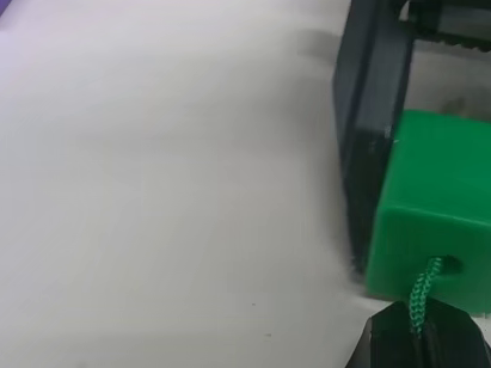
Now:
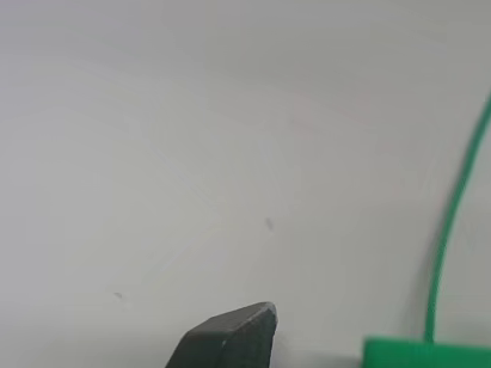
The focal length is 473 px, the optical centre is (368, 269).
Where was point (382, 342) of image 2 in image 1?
moved
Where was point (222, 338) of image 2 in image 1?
on the gripper
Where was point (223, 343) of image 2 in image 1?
on the gripper
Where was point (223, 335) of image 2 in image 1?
on the gripper
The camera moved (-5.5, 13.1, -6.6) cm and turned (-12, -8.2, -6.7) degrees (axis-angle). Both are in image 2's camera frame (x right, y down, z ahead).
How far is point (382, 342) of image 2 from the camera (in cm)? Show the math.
Same point in image 1: it moved, so can't triangulate
Depth by eye ≈ 9.2 cm
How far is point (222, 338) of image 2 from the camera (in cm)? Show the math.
Same point in image 1: it moves with the camera, so can't triangulate
Depth by eye ≈ 7.4 cm
